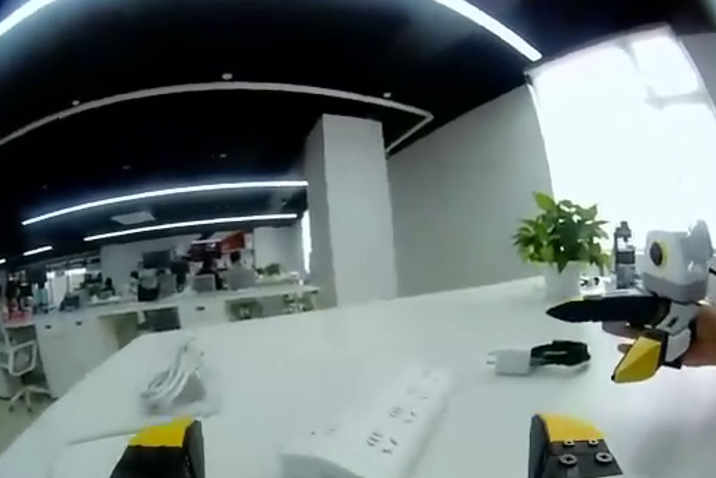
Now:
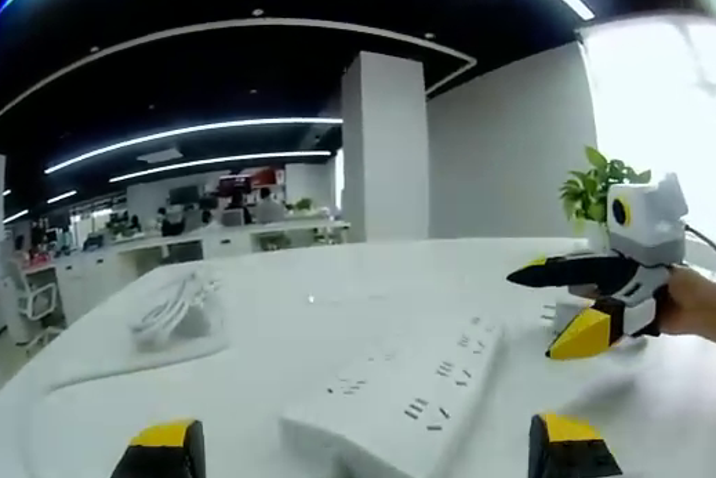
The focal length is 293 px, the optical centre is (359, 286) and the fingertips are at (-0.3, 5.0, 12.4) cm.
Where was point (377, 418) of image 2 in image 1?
[350, 447]
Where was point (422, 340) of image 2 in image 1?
[382, 392]
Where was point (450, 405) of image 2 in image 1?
[403, 438]
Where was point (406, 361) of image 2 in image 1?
[370, 409]
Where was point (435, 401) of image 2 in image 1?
[390, 434]
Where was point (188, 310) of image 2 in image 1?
[187, 379]
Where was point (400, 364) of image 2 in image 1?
[366, 411]
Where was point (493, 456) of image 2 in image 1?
[439, 473]
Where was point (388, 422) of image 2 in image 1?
[360, 449]
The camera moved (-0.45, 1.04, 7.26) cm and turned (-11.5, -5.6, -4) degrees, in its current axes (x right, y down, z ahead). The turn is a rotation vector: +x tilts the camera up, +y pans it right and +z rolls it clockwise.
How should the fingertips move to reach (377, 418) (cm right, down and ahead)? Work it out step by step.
Same point in image 1: (350, 447)
Lens distortion: too large to triangulate
Depth by eye ≈ 13.5 cm
Right of the camera ≈ 0.9 cm
Down from the camera ≈ 6.6 cm
Offset = (right, down, depth) - fingertips = (0.9, 6.6, 13.5) - (-0.3, 5.0, 12.4) = (1.2, 1.6, 1.1) cm
Between the fingers? maybe
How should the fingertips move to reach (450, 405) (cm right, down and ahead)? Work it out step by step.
Same point in image 1: (403, 438)
Lens distortion: too large to triangulate
Depth by eye ≈ 14.2 cm
Right of the camera ≈ 4.9 cm
Down from the camera ≈ 6.4 cm
Offset = (right, down, depth) - fingertips = (4.9, 6.4, 14.2) - (-0.3, 5.0, 12.4) = (5.2, 1.4, 1.8) cm
Between the fingers? no
